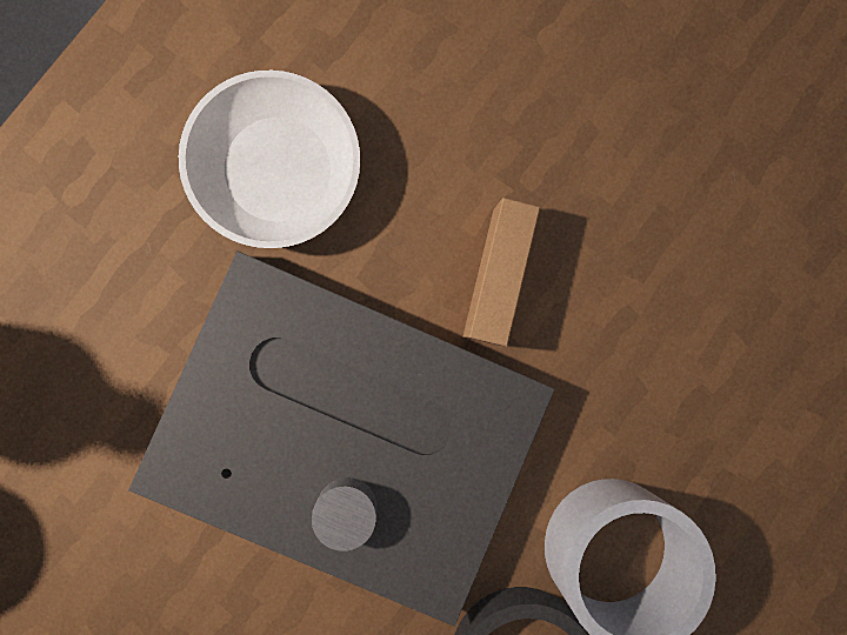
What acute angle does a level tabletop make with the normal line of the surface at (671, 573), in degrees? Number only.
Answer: 0
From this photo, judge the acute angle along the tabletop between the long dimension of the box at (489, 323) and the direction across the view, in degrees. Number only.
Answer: 76
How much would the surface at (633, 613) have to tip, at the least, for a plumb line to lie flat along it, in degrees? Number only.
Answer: 0
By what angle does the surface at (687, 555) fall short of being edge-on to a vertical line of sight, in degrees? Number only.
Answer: 0
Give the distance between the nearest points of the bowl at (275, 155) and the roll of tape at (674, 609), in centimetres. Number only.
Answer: 24
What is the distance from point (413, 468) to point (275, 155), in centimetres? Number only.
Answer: 22
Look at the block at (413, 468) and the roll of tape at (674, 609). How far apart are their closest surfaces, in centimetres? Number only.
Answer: 4
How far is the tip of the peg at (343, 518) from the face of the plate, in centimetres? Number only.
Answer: 2
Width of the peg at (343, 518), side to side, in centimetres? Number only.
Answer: 4
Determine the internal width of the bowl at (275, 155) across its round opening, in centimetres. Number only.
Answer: 10
